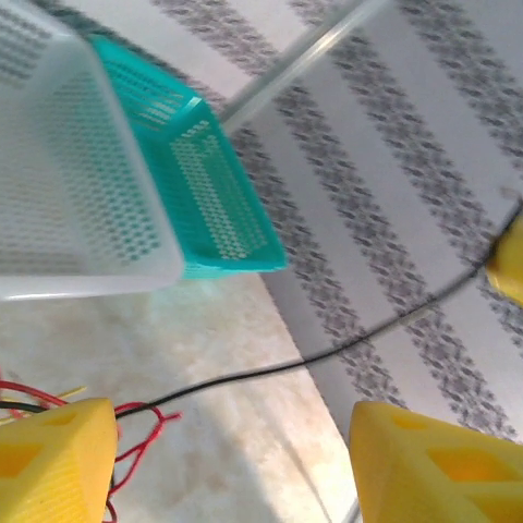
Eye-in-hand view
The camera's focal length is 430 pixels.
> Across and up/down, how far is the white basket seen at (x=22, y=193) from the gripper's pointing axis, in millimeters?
Move the gripper 225 millimeters to the left and 59 millimeters down.
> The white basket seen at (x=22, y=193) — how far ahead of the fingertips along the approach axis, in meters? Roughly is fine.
Approx. 0.37 meters.
